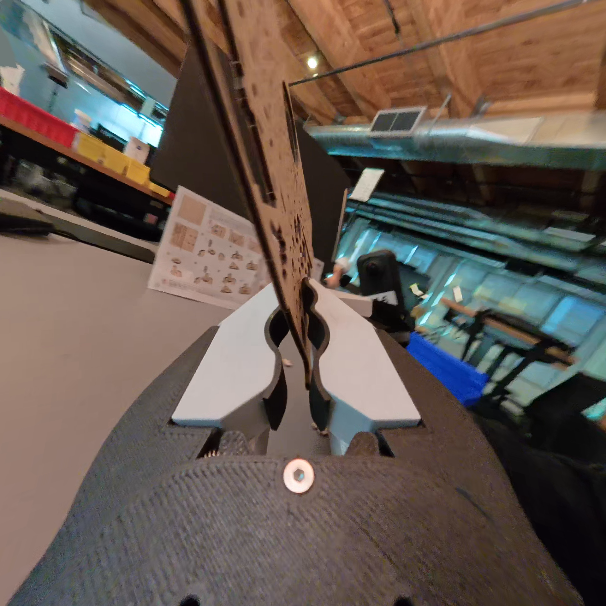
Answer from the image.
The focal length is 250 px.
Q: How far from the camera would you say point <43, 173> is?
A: About 3.04 m from the camera.
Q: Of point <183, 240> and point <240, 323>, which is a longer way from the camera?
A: Point <183, 240> is further away.
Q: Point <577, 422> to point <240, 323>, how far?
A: Straight line: 2.50 m.
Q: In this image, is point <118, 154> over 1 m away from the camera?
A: Yes.
